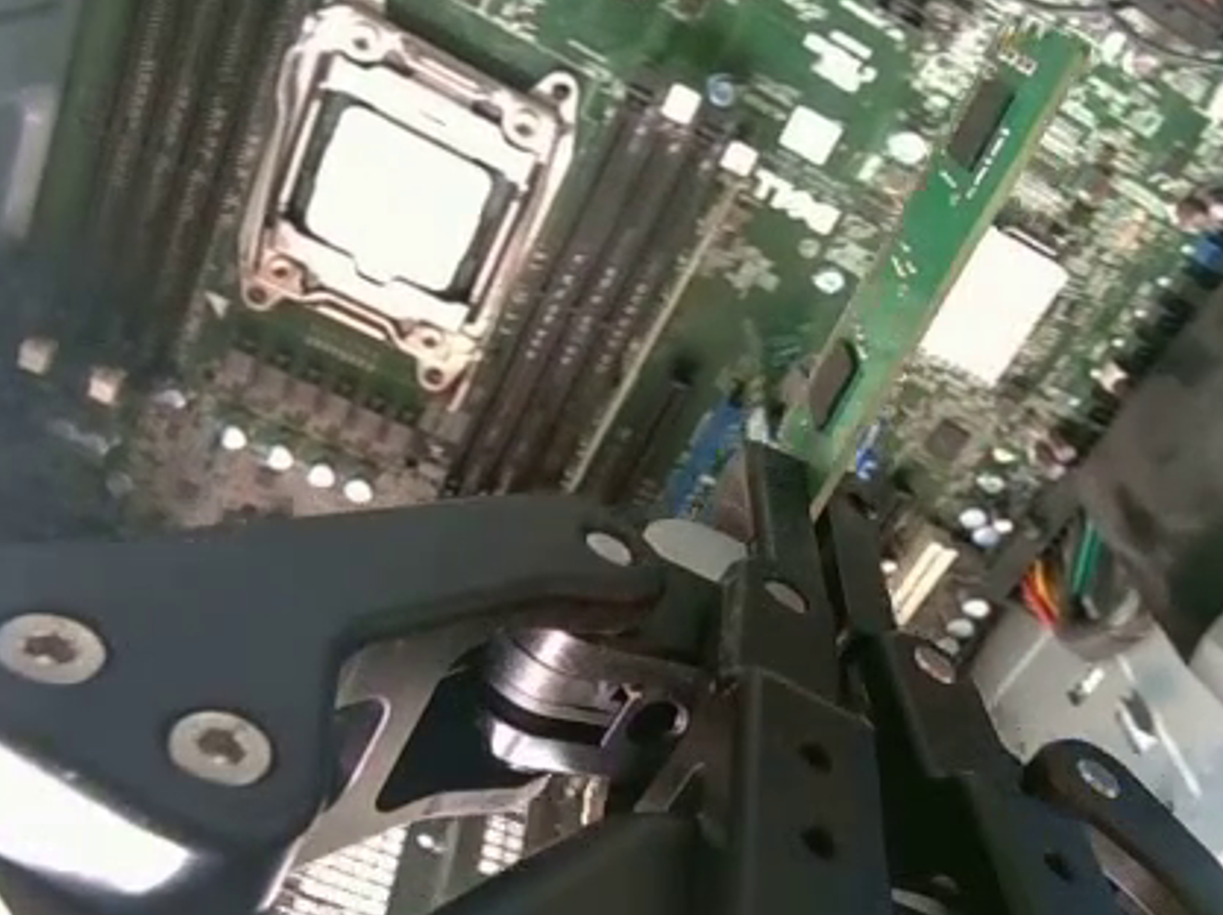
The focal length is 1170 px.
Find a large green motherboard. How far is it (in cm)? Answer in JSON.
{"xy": [764, 127], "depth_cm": 32.5}
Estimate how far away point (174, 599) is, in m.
0.08
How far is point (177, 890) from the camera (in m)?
0.07
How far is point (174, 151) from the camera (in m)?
0.32
